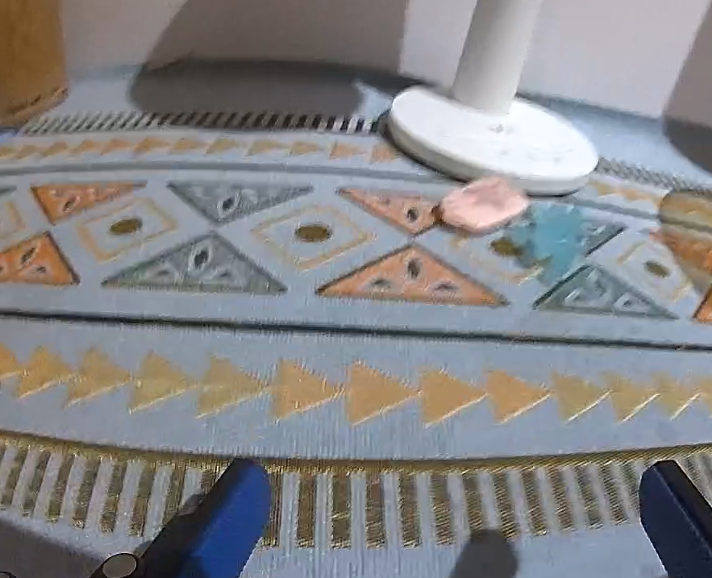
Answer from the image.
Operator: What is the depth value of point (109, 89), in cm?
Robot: Roughly 38.6 cm from the viewpoint.
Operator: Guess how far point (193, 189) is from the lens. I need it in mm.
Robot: 268 mm from the camera.
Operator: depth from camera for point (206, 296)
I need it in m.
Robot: Maybe 0.206 m.
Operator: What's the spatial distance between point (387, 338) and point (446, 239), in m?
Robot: It's about 0.080 m.
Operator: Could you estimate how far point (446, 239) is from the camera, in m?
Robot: 0.253 m or so.
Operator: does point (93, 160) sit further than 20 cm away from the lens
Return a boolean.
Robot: true
